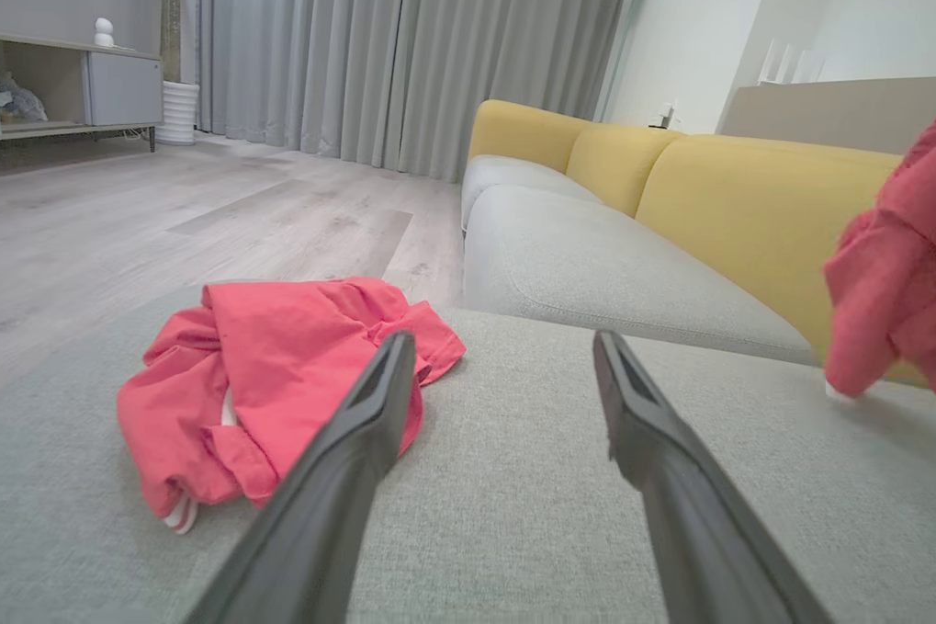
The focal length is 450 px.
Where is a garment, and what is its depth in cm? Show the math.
Position in the image: (281, 375)
Opposite edges: (123, 435), (443, 321)
Apparent span = √((443 − 123)² + (435 − 321)²) = 340 px
Real span ≈ 20.6 cm
Distance from the camera = focal length × real span / apparent span = 450 × 20.6 / 340 = 27.3 cm
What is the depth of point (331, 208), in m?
2.15
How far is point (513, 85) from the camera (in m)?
3.48
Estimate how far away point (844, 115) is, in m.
1.23
